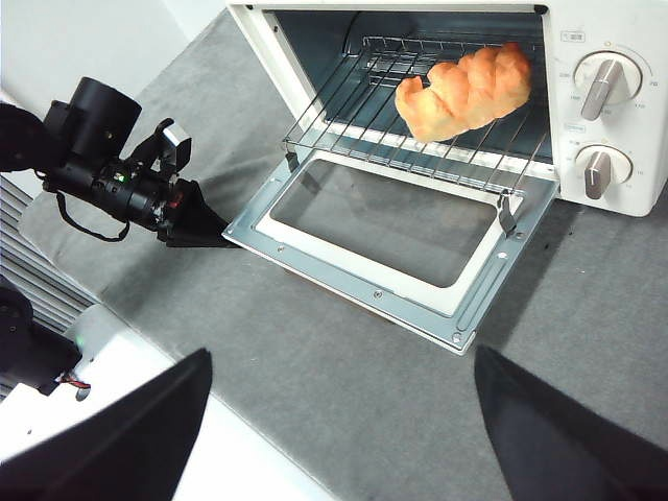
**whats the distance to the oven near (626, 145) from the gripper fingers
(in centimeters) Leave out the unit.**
27.6

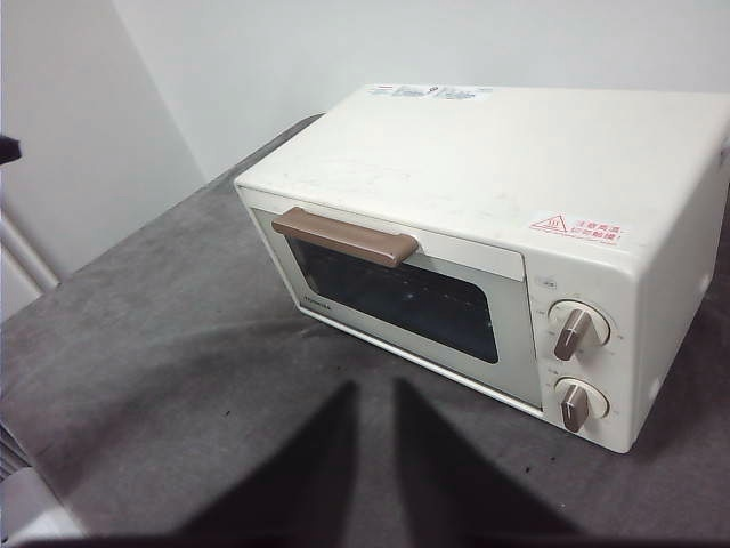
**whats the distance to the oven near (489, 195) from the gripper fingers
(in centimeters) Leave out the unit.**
25.1

